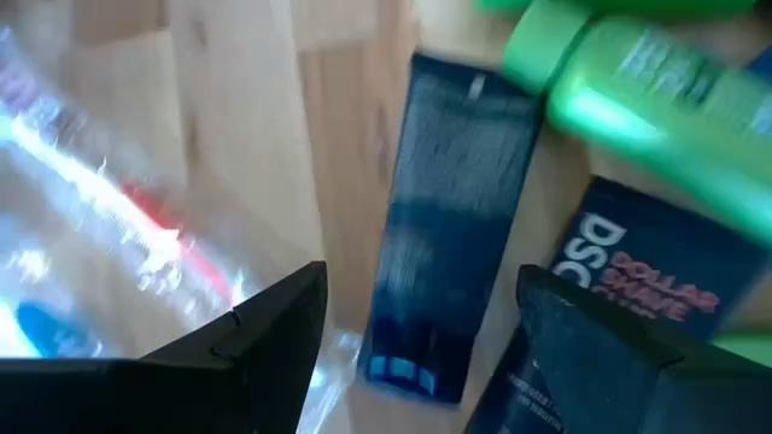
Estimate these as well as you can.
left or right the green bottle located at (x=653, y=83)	right
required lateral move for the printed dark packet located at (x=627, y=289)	right
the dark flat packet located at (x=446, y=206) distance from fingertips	25 millimetres
